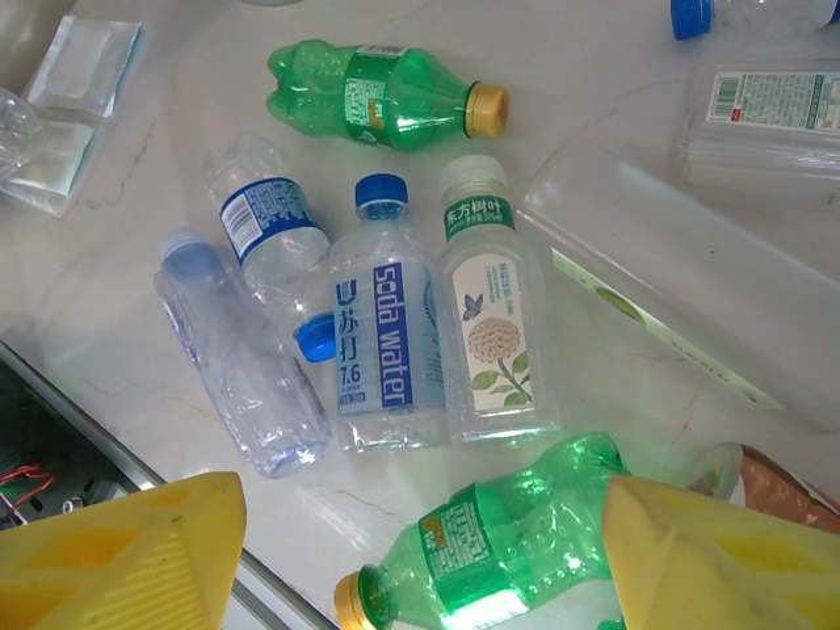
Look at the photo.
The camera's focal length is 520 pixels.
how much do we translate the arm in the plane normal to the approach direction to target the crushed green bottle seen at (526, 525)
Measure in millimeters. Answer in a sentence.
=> Shift it 46 millimetres to the right and 111 millimetres down.
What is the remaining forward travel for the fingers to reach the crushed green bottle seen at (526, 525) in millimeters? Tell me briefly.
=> Something like 91 millimetres.
